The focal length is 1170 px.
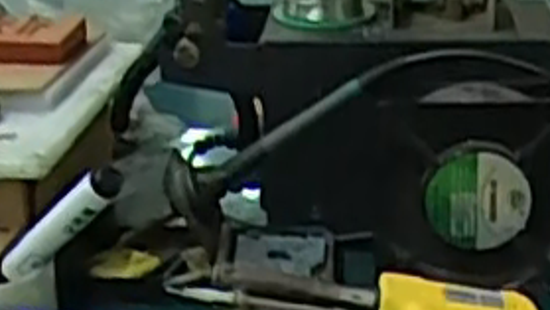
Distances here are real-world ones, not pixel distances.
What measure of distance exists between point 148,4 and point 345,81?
33.1 centimetres

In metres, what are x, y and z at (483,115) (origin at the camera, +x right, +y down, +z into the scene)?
(0.121, -0.023, 0.670)

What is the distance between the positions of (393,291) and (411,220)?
0.387ft

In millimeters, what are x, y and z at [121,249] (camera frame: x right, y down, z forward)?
(-98, 60, 746)

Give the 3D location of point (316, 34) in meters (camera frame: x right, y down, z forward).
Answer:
(0.027, -0.077, 0.747)

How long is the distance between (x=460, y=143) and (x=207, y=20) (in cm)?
18.8

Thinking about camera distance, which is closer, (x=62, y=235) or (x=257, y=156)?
(x=62, y=235)

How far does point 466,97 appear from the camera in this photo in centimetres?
67.3

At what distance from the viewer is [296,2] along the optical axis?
2.552ft

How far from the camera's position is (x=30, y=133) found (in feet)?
2.345

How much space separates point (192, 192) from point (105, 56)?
0.200 m

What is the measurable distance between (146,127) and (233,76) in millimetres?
283

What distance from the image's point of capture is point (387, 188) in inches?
27.87

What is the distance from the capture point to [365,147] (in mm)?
679

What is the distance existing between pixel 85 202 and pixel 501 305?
226 mm

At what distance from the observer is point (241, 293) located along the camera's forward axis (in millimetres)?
604

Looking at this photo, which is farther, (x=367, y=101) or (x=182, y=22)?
(x=182, y=22)

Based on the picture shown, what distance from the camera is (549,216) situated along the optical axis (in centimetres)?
68.4

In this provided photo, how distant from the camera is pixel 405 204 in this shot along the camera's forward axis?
71.5 centimetres

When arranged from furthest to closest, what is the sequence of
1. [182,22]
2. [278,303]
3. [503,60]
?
[182,22]
[503,60]
[278,303]

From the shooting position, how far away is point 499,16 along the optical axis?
0.738m

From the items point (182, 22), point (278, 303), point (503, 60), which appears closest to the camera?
point (278, 303)
